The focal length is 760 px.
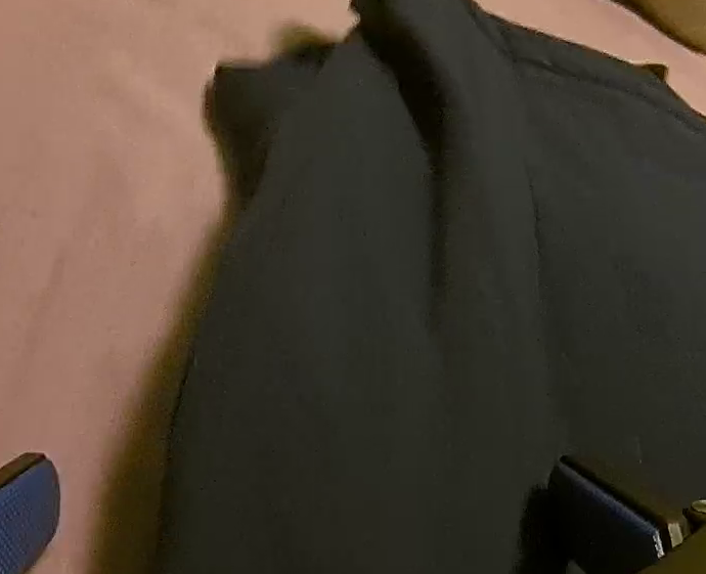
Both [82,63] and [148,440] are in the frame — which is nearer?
[148,440]

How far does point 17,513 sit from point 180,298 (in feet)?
0.315

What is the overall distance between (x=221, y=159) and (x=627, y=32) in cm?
49.1

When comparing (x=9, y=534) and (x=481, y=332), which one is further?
(x=481, y=332)

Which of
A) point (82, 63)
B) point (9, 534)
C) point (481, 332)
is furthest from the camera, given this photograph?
point (82, 63)

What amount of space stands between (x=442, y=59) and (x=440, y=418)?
117 millimetres

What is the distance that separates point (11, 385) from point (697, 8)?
70.6cm

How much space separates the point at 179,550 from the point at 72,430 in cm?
6.0

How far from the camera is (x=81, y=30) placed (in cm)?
27.7

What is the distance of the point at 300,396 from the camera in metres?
0.139

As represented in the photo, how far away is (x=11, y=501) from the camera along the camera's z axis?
0.114 m

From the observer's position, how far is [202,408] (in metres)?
0.132

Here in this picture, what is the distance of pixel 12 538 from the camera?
0.114 metres

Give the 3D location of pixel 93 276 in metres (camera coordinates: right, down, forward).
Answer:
(-0.069, -0.003, 0.197)

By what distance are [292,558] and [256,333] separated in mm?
44

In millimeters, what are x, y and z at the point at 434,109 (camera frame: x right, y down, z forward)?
(23, -49, 210)

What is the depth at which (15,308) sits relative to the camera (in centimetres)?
17.9

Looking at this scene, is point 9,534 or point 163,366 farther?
point 163,366

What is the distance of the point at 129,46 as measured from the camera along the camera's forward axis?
0.924 ft

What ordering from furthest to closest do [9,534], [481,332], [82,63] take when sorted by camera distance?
[82,63] → [481,332] → [9,534]

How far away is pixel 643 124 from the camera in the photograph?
32.6 cm

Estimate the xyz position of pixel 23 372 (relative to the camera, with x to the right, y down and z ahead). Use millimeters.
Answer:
(-77, 21, 168)

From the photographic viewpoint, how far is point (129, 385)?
0.589 feet
